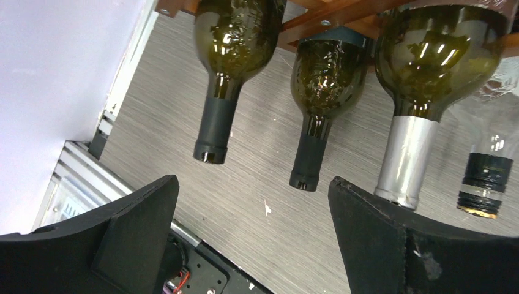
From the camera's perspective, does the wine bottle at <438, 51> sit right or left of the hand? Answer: Right
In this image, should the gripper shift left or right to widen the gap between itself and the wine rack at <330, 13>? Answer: Left
